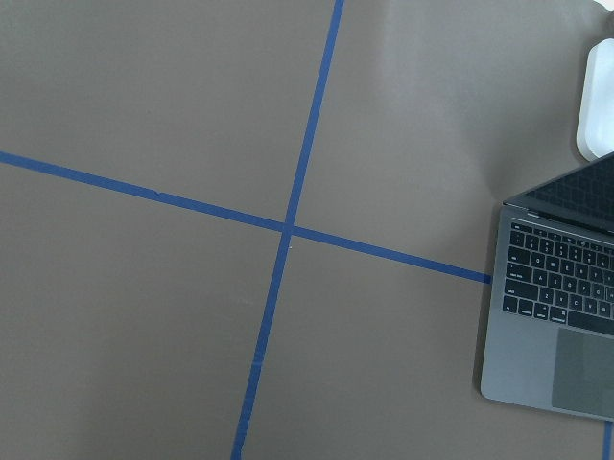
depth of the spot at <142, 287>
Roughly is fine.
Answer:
43 centimetres
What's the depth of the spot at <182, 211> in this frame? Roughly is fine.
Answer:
45 centimetres
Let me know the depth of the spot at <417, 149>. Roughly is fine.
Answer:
51 centimetres
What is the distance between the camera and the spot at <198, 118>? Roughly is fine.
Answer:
46 centimetres
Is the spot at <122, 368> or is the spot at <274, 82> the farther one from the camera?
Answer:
the spot at <274, 82>
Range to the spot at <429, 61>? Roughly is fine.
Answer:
53 centimetres
